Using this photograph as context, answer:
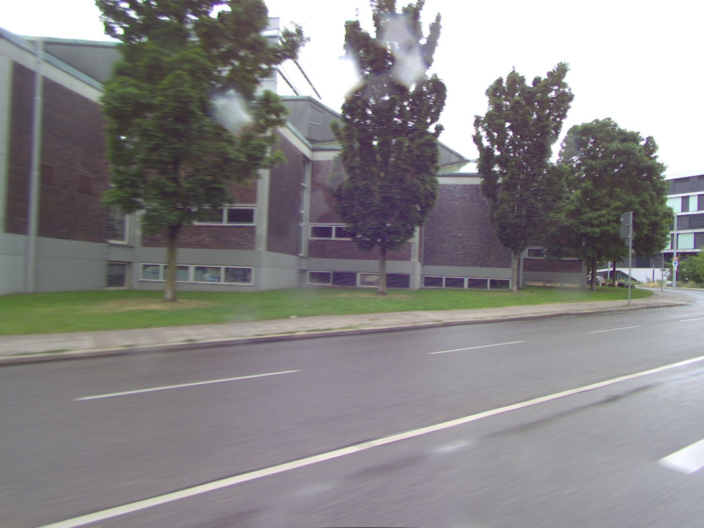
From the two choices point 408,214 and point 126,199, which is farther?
point 408,214

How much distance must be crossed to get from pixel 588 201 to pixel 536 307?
1732 cm

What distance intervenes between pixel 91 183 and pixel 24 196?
3.32 meters

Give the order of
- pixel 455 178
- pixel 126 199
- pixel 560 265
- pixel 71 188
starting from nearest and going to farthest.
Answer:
1. pixel 126 199
2. pixel 71 188
3. pixel 455 178
4. pixel 560 265

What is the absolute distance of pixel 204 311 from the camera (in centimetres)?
1333

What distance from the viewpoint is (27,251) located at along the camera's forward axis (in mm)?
16891

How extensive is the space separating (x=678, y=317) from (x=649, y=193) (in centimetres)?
1771

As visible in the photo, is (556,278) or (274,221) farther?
(556,278)

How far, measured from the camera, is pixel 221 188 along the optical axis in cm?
1500

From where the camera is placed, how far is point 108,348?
8543 millimetres

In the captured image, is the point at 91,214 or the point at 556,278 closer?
the point at 91,214

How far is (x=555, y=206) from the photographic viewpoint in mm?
25509

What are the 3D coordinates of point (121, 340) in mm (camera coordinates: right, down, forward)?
(-4816, 1541, 9260)

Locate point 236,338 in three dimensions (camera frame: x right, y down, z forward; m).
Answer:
(-2.59, 1.61, 9.83)

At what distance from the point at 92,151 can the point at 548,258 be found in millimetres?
35149

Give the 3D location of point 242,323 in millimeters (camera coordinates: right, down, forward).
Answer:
(-2915, 1540, 11713)

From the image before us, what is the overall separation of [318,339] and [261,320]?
2.71 m

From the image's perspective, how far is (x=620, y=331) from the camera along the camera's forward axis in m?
11.2

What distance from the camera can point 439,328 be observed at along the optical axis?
1204cm

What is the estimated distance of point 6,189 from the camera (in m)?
16.5

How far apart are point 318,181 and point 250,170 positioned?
12378 millimetres

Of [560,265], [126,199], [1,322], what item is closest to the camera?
[1,322]

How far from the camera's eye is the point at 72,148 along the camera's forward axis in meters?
19.2
